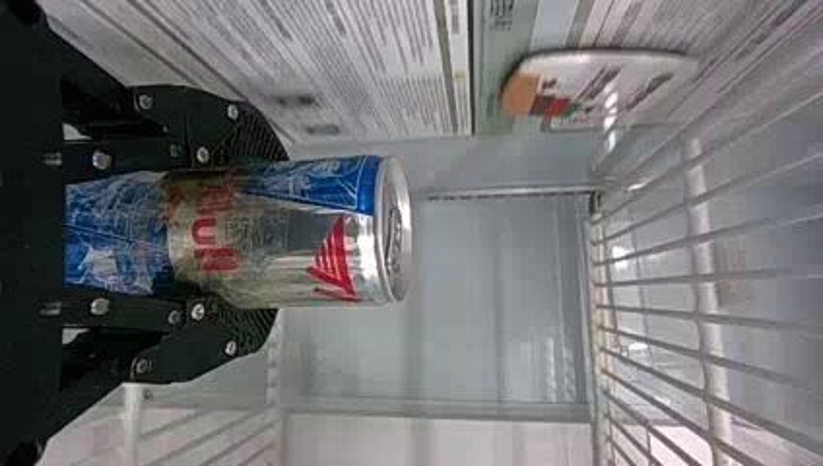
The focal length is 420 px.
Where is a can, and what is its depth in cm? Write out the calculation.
Pixel: (284, 233)
Edges: (236, 170), (240, 308)
Apparent size = sqrt((240 - 236)^2 + (308 - 170)^2) = 138 px
True size ≈ 4.7 cm
Distance = focal length * true size / apparent size = 420 * 4.7 / 138 = 14.3 cm
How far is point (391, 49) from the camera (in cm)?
15.1
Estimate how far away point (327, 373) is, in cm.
38.7
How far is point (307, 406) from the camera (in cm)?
38.5
